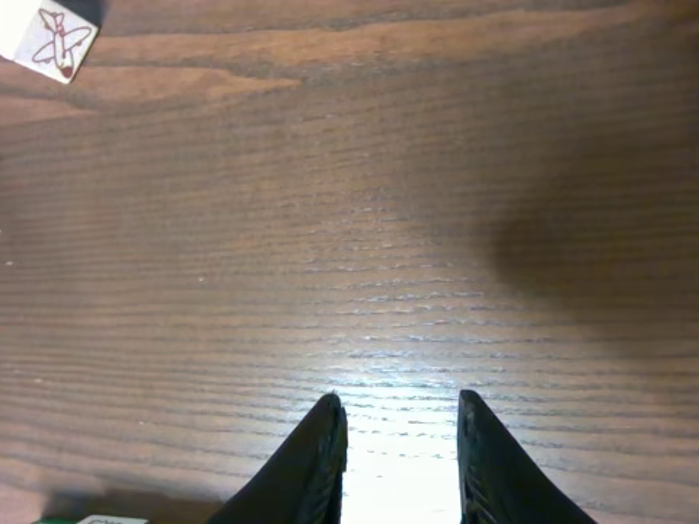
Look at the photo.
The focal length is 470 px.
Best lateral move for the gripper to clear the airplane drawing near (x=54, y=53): right.
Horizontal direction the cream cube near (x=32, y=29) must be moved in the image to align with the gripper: right.
